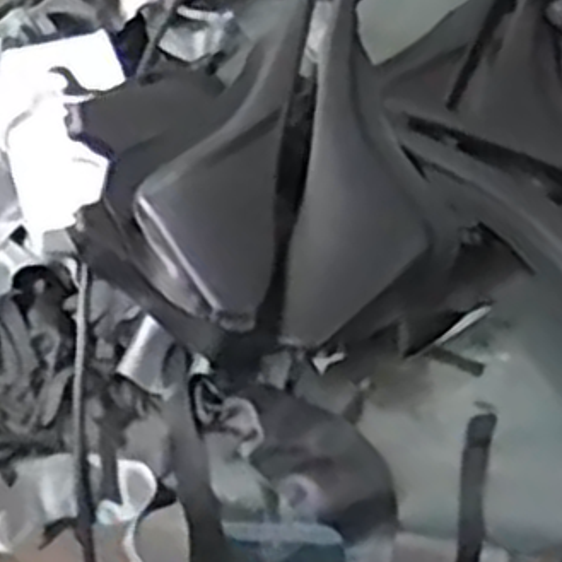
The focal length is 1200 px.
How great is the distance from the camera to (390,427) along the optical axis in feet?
1.746

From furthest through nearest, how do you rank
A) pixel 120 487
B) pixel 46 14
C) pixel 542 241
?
pixel 46 14, pixel 542 241, pixel 120 487

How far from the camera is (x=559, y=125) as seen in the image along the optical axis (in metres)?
0.632

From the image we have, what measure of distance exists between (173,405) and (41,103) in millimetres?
168

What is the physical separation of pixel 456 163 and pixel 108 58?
184mm

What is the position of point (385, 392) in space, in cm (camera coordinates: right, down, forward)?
(4.7, 4.9, 54.1)

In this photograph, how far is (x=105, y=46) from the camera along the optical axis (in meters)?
0.609

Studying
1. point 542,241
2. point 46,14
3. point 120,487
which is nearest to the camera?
point 120,487

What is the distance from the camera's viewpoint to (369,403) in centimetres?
53.8

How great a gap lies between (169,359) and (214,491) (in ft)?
0.199

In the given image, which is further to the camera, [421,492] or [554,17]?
[554,17]

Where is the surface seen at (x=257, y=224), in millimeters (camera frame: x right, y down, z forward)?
(-10, -25, 527)

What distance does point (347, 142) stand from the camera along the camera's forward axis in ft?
1.851

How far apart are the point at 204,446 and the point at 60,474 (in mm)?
60

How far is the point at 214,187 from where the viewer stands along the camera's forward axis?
542 mm

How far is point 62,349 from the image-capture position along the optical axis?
53.0 centimetres

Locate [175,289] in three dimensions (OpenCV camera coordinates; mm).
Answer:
(-44, 3, 501)

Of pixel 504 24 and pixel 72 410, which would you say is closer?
pixel 72 410

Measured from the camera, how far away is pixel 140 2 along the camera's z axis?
641 millimetres

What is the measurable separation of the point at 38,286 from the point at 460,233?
0.634ft

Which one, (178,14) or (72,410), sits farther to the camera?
(178,14)

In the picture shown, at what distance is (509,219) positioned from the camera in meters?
0.559

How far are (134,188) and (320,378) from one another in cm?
11.9
